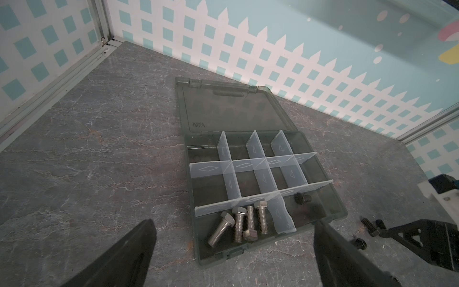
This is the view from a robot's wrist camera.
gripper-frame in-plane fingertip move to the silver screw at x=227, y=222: left 0.3 inches and down 5.7 inches
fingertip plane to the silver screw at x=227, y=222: 4.5 inches
